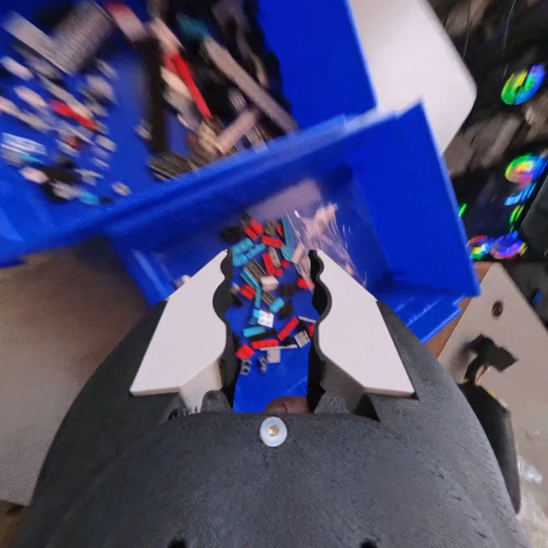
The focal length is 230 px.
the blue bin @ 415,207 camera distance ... 0.259 m.
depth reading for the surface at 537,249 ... 0.927 m.
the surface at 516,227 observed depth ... 0.901 m.
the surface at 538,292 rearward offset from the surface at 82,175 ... 1.660 m.
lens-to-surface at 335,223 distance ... 0.301 m.
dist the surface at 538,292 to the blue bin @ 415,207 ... 2.562 m.
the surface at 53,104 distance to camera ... 0.194 m.
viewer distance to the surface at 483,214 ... 1.101 m.
